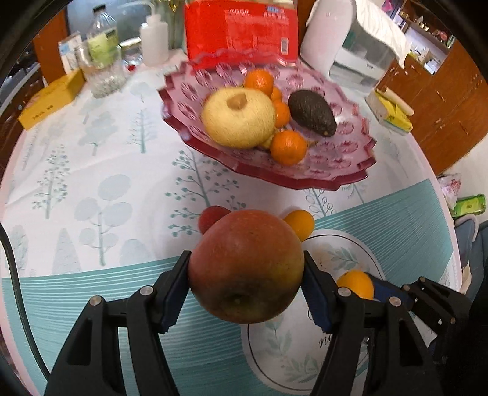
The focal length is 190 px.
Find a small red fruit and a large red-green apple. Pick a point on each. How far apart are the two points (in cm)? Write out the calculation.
Small red fruit: pixel (211, 215), depth ≈ 15.9 cm
Large red-green apple: pixel (245, 265), depth ≈ 8.1 cm
Gap across the image ≈ 3.4 cm
Depth gap = 15.9 − 8.1 = 7.8 cm
Total distance = √(gap across the image² + depth gap²) = √(3.4² + 7.8²) = 8.5 cm
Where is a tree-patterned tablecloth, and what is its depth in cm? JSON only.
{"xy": [101, 171], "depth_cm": 18.4}
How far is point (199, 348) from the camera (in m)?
0.134
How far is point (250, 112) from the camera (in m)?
0.149
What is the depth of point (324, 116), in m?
0.208
